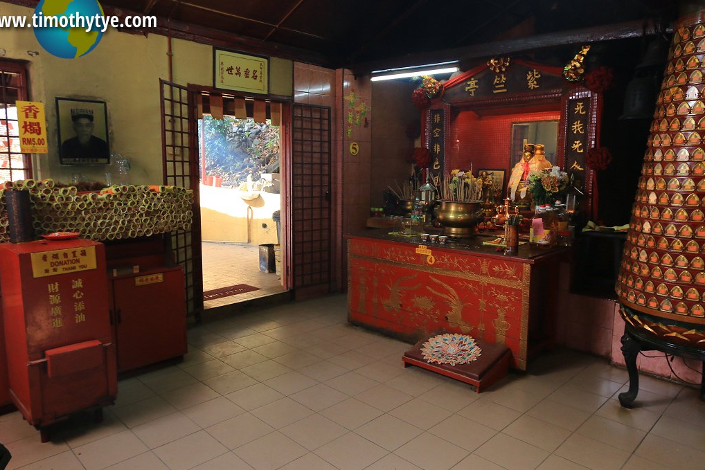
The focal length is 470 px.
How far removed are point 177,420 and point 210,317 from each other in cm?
220

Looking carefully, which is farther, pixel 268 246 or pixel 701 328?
pixel 268 246

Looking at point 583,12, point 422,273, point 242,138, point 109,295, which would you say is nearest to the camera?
point 109,295

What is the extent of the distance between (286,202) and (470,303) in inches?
113

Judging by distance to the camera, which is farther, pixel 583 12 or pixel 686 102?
pixel 583 12

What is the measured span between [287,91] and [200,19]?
4.36 feet

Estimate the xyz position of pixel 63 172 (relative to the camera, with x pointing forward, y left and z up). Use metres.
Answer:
(4.00, 2.50, 0.55)

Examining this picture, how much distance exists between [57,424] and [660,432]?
12.8 ft

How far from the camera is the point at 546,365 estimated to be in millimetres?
4050

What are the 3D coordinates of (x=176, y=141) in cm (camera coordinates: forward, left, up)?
(481, 182, 97)

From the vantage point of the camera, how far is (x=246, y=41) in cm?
525

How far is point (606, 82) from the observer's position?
15.2 feet

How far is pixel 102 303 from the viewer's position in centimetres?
309

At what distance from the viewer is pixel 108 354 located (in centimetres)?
306

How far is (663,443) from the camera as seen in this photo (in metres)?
2.92

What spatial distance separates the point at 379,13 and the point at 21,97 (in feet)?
12.3

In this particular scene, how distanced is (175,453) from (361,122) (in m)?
4.77

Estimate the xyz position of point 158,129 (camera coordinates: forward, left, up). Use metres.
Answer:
(4.63, 1.94, 1.06)

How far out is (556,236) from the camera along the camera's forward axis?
4.27 metres

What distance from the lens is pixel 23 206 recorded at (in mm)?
3037

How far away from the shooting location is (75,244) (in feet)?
9.82

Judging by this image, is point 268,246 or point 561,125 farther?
point 268,246

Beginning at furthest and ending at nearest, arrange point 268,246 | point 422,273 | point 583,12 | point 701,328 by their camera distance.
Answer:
point 268,246, point 583,12, point 422,273, point 701,328
